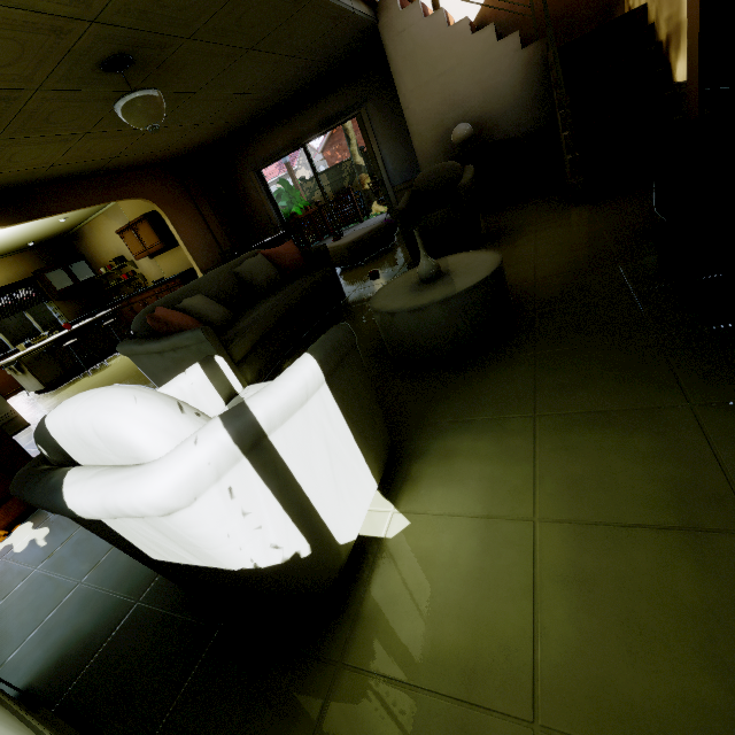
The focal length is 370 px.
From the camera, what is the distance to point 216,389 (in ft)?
5.37

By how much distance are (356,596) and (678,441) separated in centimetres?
114

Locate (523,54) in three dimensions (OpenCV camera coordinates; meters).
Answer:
(2.06, -4.15, 4.87)

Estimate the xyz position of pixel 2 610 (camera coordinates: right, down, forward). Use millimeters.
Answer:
(-1788, 1191, 1802)

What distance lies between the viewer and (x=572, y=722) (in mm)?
753

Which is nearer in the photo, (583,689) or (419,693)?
(583,689)

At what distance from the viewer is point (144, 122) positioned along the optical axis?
3.50 m

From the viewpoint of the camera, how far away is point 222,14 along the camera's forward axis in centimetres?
338

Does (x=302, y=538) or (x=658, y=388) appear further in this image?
(x=658, y=388)

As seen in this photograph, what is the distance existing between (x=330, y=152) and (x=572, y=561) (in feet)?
88.8

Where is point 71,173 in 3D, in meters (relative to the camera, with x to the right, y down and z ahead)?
(-4.53, -2.96, 5.62)

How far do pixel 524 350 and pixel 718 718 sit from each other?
1.48 meters

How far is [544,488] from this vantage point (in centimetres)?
123

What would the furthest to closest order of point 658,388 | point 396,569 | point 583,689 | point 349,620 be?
point 658,388
point 396,569
point 349,620
point 583,689

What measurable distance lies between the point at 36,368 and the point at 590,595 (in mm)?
8534

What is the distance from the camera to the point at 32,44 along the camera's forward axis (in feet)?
8.88

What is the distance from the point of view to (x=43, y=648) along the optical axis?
4.89 ft

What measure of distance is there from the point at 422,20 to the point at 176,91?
3421 millimetres

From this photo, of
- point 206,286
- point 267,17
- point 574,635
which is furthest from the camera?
point 267,17

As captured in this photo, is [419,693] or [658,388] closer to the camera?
[419,693]

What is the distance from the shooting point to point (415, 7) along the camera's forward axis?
4.98 m

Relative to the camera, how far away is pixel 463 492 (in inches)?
52.8

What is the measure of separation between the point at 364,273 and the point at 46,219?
725 cm
